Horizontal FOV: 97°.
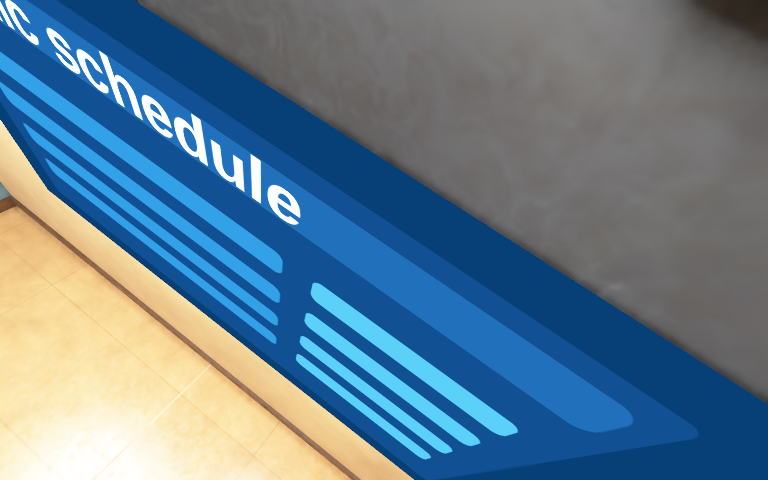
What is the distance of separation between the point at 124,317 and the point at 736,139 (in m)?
2.960

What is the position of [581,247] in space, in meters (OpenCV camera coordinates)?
(0.154, 0.006, 0.265)

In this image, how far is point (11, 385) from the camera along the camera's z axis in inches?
76.67

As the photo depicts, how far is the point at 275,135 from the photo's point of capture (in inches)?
14.37

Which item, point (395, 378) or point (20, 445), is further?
point (20, 445)

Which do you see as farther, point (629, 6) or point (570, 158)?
point (570, 158)

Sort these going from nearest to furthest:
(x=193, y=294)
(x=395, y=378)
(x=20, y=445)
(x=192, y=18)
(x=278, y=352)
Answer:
(x=192, y=18) → (x=395, y=378) → (x=278, y=352) → (x=193, y=294) → (x=20, y=445)

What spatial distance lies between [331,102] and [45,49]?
0.546m

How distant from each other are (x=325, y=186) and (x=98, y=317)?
271.8cm

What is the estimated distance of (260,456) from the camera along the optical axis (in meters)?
2.064

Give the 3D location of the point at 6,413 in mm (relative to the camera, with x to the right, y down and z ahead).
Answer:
(-2083, 957, 1871)

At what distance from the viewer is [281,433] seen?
2.164 metres

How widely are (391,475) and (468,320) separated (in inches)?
63.52

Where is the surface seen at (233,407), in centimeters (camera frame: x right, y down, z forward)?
(-96.7, 107.6, 217.8)

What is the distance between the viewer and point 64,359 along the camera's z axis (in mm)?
2088

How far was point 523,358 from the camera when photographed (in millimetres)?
371

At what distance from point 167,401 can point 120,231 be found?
1.683 meters

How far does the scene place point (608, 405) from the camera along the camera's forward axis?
0.346 m

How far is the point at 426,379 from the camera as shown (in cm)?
51.6

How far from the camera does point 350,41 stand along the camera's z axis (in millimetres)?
263

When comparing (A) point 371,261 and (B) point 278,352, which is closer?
(A) point 371,261

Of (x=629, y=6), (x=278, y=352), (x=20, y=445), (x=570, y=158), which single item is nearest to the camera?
(x=629, y=6)

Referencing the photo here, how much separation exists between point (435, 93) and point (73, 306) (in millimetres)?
2982
